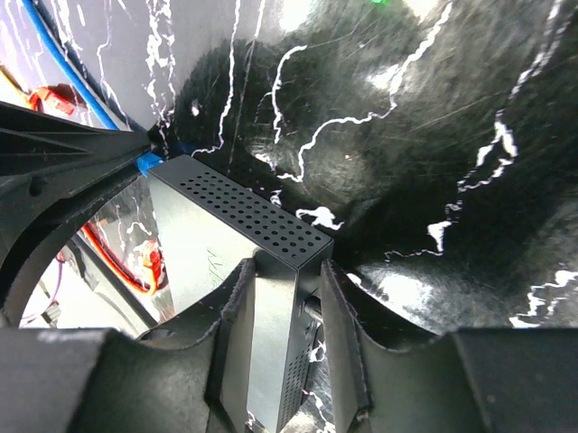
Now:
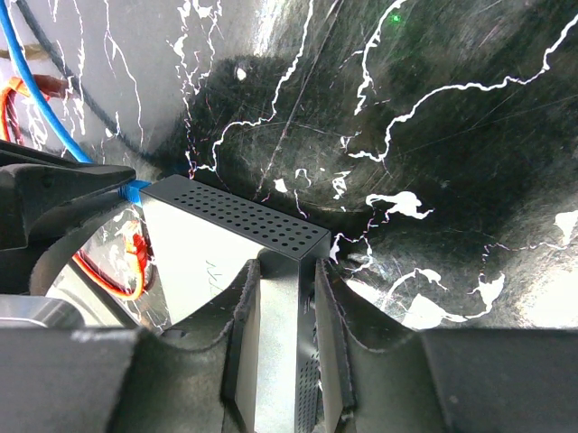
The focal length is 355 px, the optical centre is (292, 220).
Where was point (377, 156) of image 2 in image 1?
[296, 177]
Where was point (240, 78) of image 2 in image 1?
[195, 114]
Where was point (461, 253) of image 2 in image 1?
[370, 259]
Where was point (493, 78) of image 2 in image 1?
[361, 113]
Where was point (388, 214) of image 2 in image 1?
[313, 226]
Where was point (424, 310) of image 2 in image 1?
hidden
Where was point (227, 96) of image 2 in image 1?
[188, 128]
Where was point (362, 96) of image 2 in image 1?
[278, 129]
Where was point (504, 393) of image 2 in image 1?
on the gripper
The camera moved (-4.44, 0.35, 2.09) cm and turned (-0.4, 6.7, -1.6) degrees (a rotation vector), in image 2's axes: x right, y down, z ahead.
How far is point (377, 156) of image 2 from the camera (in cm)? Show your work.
Match in image 1: (296, 177)
Lens distortion: small
Corrected for the turn = (296, 177) rotated by (0.4, -6.7, 1.6) degrees = (256, 174)
Shift in x = 256 − 377 = -121 px
Pixels from centre = 256 − 292 = -36 px
Depth = (focal length × move right − pixels from centre × move ahead) ÷ shift = (355 × (-4.44) − (-36) × 2.09) ÷ (-121) = (-1576.2 − (-75.24)) ÷ (-121) = -1500.96 ÷ (-121) = 12.4 cm
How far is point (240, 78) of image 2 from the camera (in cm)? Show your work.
Match in image 1: (195, 114)
Lens distortion: small
Corrected for the turn = (195, 114) rotated by (0.4, -6.7, 1.6) degrees = (152, 104)
Shift in x = 152 − 240 = -88 px
Pixels from centre = 152 − 292 = -140 px
Depth = (focal length × move right − pixels from centre × move ahead) ÷ shift = (355 × (-4.44) − (-140) × 2.09) ÷ (-88) = (-1576.2 − (-292.6)) ÷ (-88) = -1283.6 ÷ (-88) = 14.6 cm
